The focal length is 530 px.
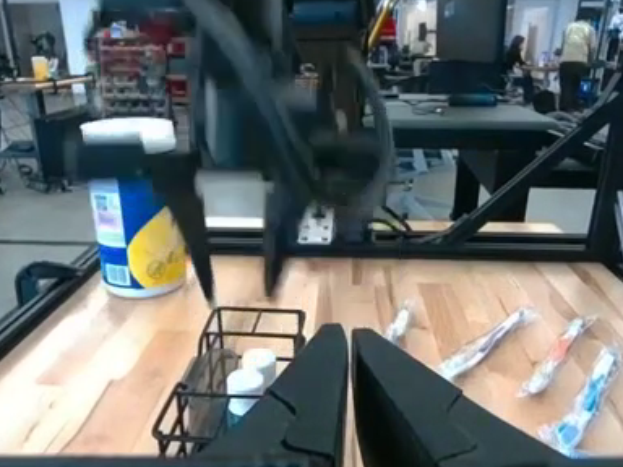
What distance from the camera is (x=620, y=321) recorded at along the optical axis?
0.482m

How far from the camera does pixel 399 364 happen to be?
8.6cm

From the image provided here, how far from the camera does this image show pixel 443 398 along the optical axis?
0.240 ft

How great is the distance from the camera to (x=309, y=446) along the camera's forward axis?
0.059m

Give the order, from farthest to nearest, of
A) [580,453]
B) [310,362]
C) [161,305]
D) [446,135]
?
[446,135], [161,305], [580,453], [310,362]

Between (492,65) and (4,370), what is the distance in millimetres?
1050

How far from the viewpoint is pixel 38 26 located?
382.4cm

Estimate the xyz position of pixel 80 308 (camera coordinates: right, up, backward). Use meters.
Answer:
(-0.229, -0.075, -0.509)

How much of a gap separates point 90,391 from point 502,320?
36.4cm

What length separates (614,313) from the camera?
1.617ft

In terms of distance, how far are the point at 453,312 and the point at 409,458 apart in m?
0.454

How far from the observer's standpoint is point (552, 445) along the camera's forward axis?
0.349 metres

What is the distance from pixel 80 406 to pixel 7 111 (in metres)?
4.022

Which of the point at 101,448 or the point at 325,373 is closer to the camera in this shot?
the point at 325,373

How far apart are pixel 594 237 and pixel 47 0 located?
423.3 centimetres

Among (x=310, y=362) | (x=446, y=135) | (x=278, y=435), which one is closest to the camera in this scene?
(x=278, y=435)

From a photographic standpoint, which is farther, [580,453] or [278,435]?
[580,453]

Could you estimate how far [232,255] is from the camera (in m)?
0.631

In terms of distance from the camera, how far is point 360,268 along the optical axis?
0.582m

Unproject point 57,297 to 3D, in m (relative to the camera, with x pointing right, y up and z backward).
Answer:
(-0.261, -0.066, -0.530)

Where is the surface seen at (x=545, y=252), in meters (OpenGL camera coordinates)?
(0.271, -0.022, -0.611)

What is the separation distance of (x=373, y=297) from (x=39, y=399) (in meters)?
0.310

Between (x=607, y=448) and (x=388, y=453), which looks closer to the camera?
(x=388, y=453)
